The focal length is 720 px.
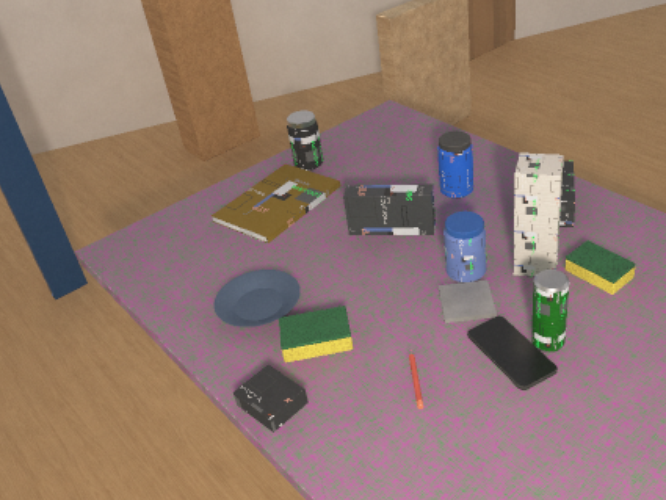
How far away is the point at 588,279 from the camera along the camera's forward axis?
1.242m

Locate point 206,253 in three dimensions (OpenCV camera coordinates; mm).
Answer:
(-252, 6, 1479)

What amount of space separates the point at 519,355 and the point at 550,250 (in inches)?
8.40

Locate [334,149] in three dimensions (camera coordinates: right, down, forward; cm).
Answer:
(0.5, -24.2, 174.7)

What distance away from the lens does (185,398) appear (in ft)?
6.935

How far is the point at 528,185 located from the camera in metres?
1.167

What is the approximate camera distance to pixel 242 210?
155.8 cm

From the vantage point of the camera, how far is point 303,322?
1.221m

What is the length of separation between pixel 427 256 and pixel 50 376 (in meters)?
1.409

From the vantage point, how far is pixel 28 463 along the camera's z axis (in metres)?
2.016

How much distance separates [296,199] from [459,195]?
0.349m

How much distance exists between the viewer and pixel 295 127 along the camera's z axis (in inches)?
63.68

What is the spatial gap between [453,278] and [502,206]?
25.9cm

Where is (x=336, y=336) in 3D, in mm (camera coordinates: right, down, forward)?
(6, 140, 1183)

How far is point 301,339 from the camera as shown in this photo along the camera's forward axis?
1.189 m

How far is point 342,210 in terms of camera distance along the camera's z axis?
5.030 ft

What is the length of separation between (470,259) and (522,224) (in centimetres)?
10.9
